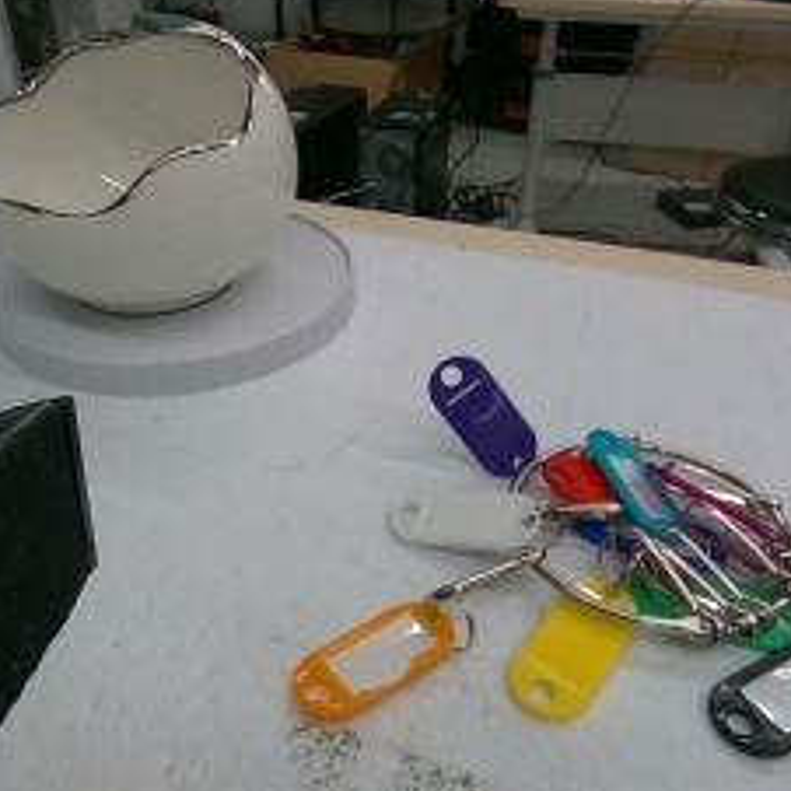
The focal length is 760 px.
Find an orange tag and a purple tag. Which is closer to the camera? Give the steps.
Orange tag: at (397, 649), depth ≈ 20.4 cm
Purple tag: at (467, 397), depth ≈ 25.5 cm
Compare the depths: 20.4 < 25.5
Closer: orange tag
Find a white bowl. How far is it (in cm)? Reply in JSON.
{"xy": [173, 110], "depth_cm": 35.0}
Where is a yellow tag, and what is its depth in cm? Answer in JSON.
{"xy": [572, 652], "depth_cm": 20.3}
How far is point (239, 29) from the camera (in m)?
3.142
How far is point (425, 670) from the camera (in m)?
0.199
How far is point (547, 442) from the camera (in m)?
0.279
